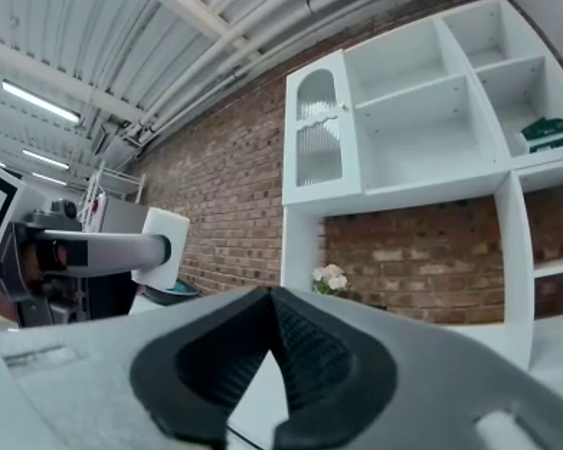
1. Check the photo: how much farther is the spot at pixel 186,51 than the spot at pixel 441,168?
92cm
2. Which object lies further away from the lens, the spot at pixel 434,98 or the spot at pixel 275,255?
the spot at pixel 275,255
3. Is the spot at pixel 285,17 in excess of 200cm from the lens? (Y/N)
N
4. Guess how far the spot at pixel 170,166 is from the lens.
236cm
